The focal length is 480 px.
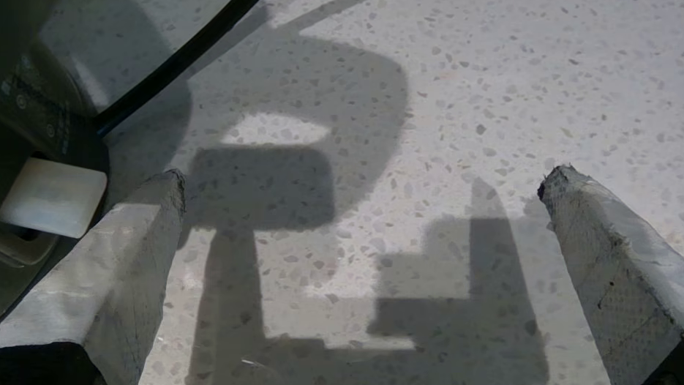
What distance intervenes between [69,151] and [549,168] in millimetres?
169

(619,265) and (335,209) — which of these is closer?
(619,265)

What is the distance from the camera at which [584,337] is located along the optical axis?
0.153m

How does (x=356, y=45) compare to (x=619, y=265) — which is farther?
(x=356, y=45)

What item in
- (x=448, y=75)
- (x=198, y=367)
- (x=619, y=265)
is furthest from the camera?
(x=448, y=75)

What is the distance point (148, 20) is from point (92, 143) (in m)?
0.077

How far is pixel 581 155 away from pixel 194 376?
6.32 inches

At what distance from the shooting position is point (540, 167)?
0.599ft

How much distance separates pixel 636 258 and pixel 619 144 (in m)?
0.111

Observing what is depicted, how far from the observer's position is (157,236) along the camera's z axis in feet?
0.354

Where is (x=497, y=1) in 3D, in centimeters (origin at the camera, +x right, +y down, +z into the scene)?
(7.1, -8.7, 22.2)

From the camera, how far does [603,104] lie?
0.641 ft

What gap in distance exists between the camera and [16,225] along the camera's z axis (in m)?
0.119

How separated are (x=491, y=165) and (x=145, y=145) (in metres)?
0.136

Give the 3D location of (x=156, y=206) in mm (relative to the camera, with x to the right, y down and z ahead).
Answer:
(-44, 3, 110)

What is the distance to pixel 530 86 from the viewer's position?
0.656ft

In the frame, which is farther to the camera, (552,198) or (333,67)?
(333,67)

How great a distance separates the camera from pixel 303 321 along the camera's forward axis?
0.155m

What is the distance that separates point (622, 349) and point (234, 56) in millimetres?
177

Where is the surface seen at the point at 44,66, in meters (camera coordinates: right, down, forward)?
(-0.098, -0.042, 0.153)

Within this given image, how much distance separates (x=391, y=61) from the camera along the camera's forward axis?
0.206m

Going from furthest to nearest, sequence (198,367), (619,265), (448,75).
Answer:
(448,75)
(198,367)
(619,265)

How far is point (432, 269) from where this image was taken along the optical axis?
164mm
